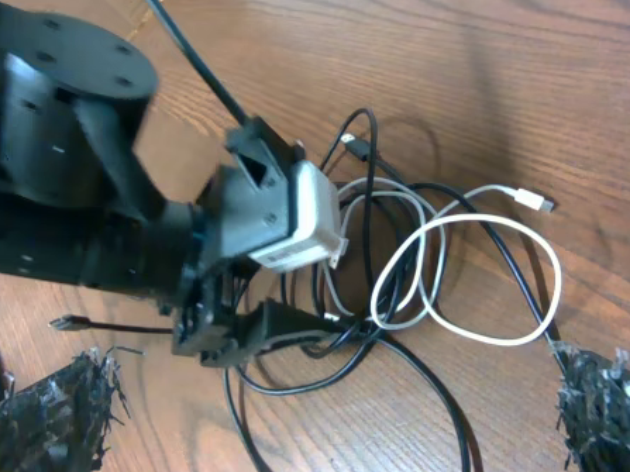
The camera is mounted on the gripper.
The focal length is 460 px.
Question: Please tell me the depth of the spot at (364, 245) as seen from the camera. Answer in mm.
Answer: ~354 millimeters

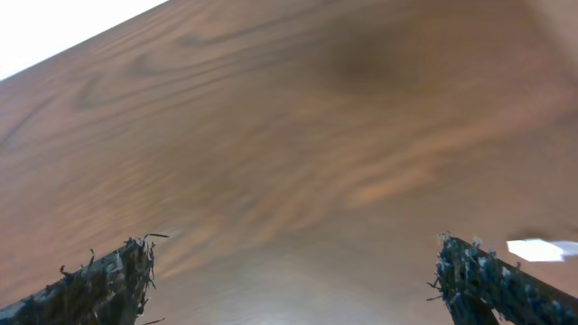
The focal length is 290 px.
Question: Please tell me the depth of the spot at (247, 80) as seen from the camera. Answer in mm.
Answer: ~361 millimeters

